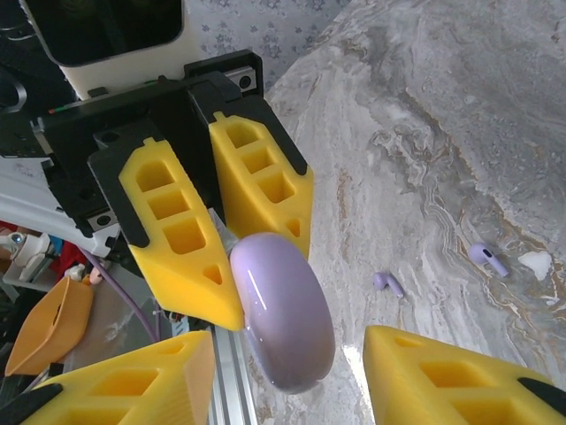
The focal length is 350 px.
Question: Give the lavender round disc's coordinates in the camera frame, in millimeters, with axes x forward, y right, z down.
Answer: (84, 1, 29)

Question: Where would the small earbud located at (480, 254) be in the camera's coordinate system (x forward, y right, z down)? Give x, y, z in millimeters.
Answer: (264, 151, 33)

